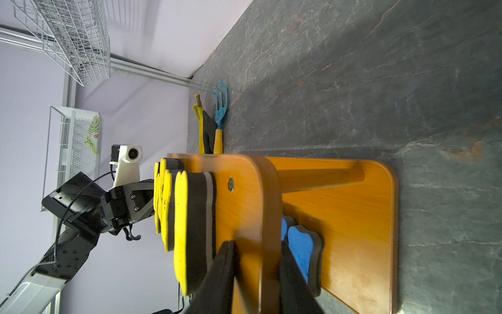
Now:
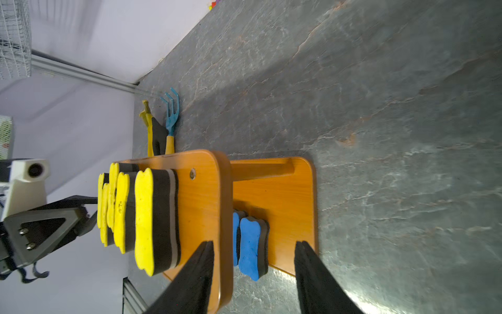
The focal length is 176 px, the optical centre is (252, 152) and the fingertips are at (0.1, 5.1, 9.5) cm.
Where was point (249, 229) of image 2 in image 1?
[299, 241]
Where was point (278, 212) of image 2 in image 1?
[338, 227]
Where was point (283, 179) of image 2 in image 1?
[347, 188]
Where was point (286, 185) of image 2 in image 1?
[351, 196]
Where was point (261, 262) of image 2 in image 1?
[312, 282]
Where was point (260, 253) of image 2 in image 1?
[312, 272]
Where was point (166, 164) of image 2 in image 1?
[206, 166]
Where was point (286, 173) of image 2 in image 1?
[352, 181]
